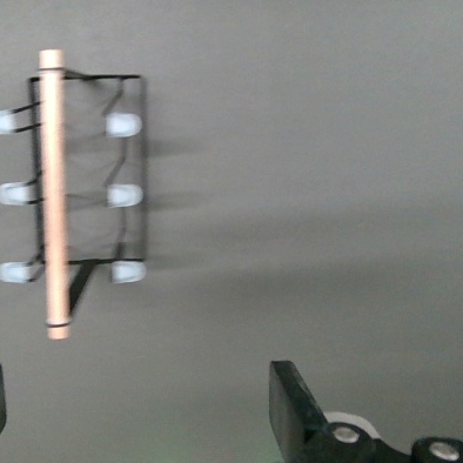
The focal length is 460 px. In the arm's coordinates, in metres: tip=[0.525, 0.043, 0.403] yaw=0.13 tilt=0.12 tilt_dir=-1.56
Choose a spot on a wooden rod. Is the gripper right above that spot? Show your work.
Wooden rod: at (52, 59)
Where the gripper would land: (162, 203)
Gap right in the picture ≈ -0.080 m
Gap up in the picture ≈ 0.149 m
Picture right, in the arm's axes = (cos(yaw), sin(yaw)) = (cos(0.13), sin(0.13)) = (0.992, 0.130)
Picture up, in the arm's axes = (-sin(yaw), cos(yaw)) = (-0.130, 0.992)
Move = gap right · picture right + gap up · picture up = -0.080 · (0.992, 0.130) + 0.149 · (-0.130, 0.992) = (-0.099, 0.137) m
New position = tip + move = (0.525, 0.043) + (-0.099, 0.137) = (0.426, 0.180) m
Distance to move = √((-0.099)² + 0.137²) = 0.169 m
Lined up (within 0.02 m)? 0.169 ≥ 0.02, so no
